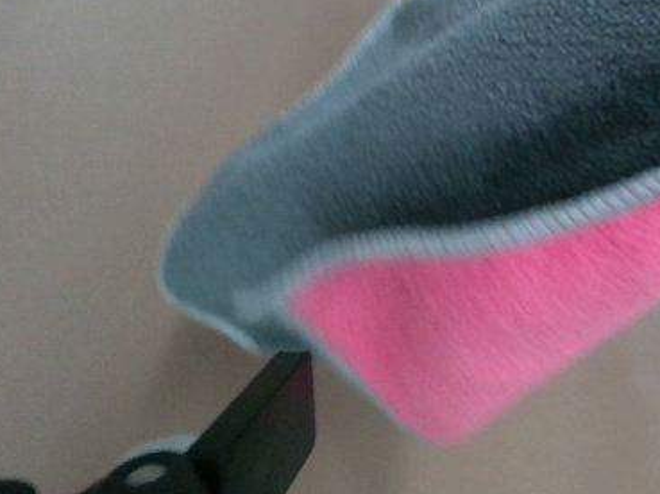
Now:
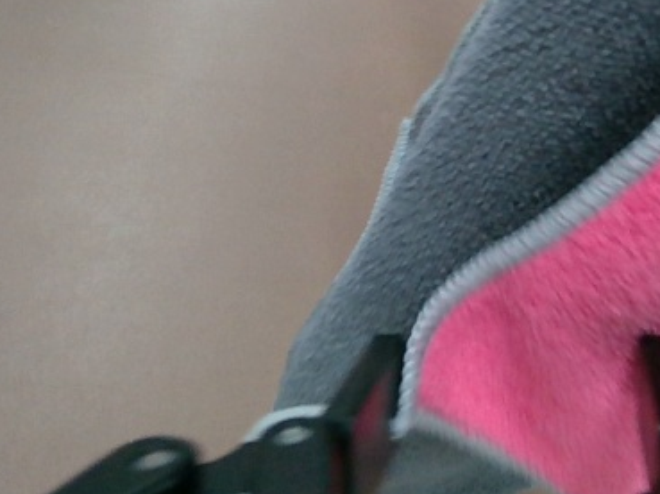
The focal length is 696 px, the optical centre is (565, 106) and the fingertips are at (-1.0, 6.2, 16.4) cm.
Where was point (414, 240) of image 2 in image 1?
[362, 147]
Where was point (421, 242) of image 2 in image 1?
[367, 155]
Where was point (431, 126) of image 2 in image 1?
[418, 61]
